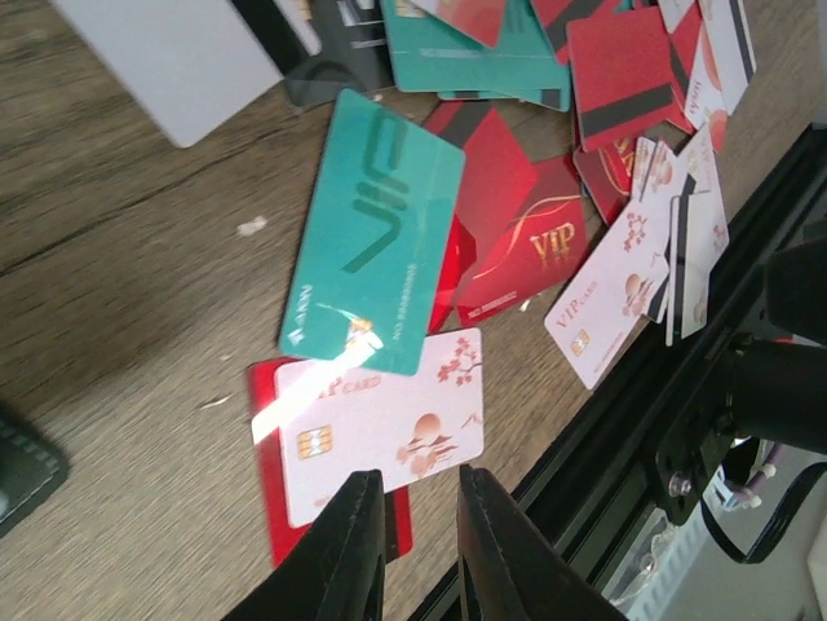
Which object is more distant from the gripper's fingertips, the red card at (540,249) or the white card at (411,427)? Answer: The red card.
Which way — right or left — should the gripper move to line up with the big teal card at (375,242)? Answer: Left.
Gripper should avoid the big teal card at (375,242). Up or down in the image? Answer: Down.
